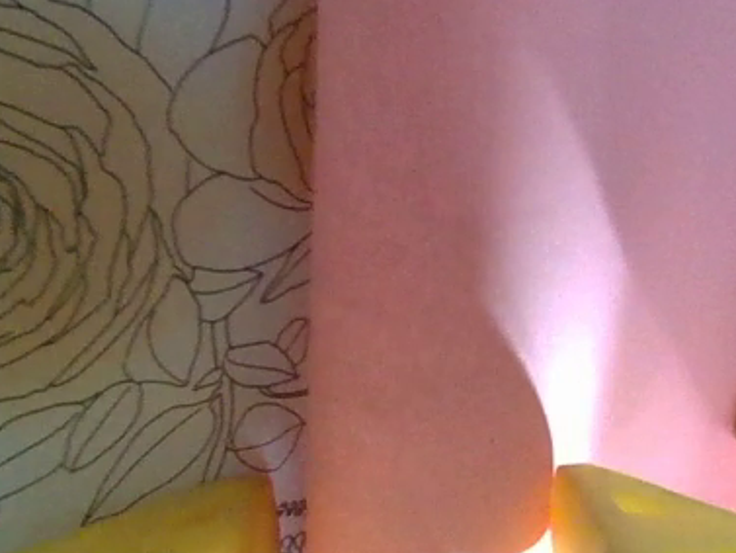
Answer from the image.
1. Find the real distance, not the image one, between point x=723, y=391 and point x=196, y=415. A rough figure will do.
roughly 8 cm
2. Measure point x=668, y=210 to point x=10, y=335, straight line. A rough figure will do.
roughly 7 cm
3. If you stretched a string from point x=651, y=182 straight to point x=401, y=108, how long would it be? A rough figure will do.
roughly 3 cm
